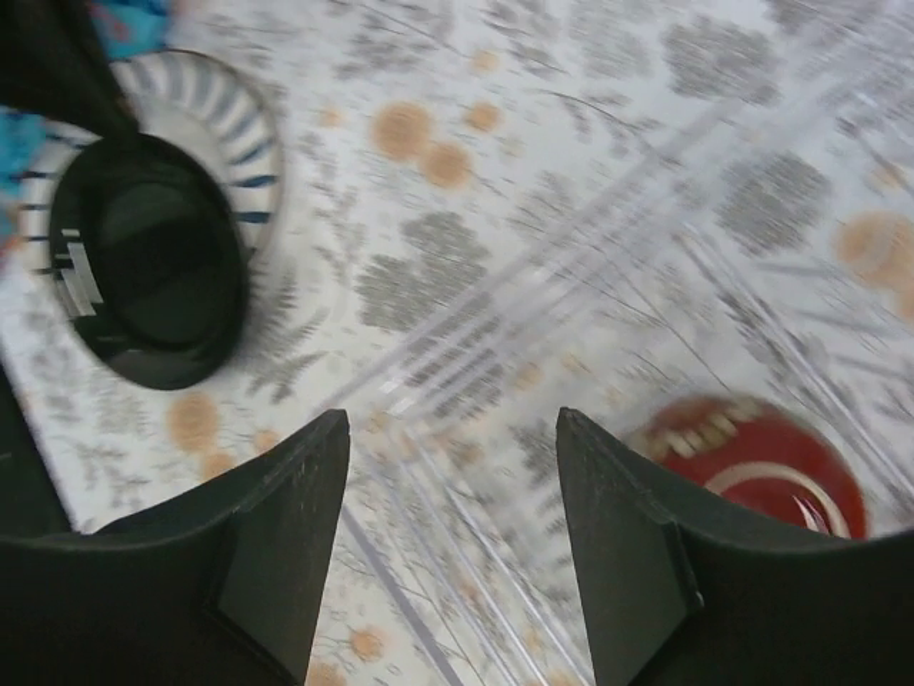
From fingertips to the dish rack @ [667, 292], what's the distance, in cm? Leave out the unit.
22.0
